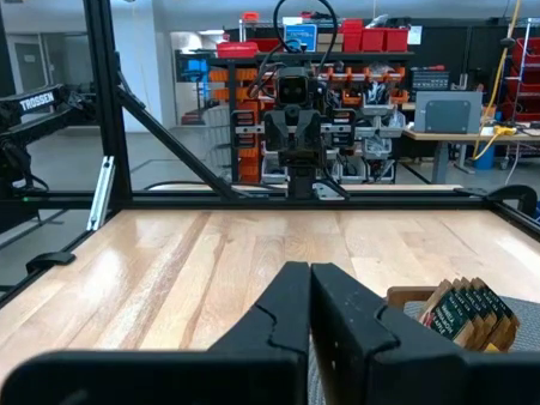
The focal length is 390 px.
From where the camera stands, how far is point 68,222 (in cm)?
286.1

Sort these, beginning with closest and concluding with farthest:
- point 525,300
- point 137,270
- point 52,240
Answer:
point 525,300
point 137,270
point 52,240

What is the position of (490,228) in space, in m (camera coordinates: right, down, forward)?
(0.363, 0.042, 0.640)

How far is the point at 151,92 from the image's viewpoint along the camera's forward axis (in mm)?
4094

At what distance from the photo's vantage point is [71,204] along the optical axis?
0.758 metres

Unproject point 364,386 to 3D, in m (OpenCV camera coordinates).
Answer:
(0.015, 0.030, 0.063)

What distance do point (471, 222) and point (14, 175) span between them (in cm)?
85.7

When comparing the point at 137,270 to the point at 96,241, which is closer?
the point at 137,270

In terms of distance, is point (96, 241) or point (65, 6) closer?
point (96, 241)

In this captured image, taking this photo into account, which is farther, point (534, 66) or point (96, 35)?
point (534, 66)

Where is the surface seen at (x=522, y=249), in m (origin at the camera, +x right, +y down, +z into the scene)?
(0.365, 0.068, 0.560)

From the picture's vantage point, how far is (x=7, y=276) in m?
2.088

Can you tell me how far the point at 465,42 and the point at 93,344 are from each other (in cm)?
399.9

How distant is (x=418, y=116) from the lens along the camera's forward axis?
207.3cm

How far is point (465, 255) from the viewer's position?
547 millimetres

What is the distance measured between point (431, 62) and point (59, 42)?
11.774ft

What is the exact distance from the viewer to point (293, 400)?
0.122 feet

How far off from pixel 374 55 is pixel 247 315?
2123mm

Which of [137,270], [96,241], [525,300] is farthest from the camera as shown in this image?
[96,241]

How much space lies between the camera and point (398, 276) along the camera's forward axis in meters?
0.499

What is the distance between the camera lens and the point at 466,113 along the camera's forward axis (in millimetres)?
2023

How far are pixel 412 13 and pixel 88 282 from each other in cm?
399.3

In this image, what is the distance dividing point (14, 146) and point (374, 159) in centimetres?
171.3
